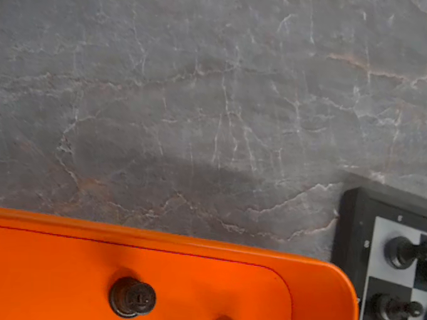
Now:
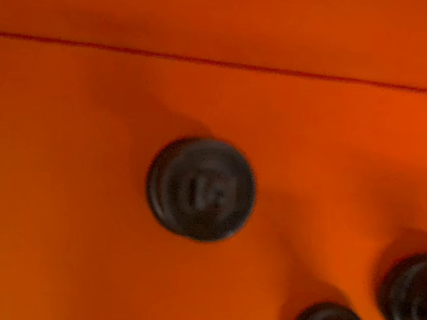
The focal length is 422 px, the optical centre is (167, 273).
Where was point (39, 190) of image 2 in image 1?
[59, 297]
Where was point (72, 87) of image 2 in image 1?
[77, 254]
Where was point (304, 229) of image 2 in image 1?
[176, 314]
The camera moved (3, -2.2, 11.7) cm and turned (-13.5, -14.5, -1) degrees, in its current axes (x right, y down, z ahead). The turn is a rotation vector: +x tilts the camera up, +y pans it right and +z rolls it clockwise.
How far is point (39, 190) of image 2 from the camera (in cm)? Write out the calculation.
Same point in image 1: (59, 297)
Lens distortion: small, but non-square pixels can throw off triangulation
Depth by eye ≈ 9.5 cm
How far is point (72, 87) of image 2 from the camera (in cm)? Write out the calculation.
Same point in image 1: (77, 254)
Lens distortion: small, but non-square pixels can throw off triangulation
Depth by eye ≈ 9.1 cm
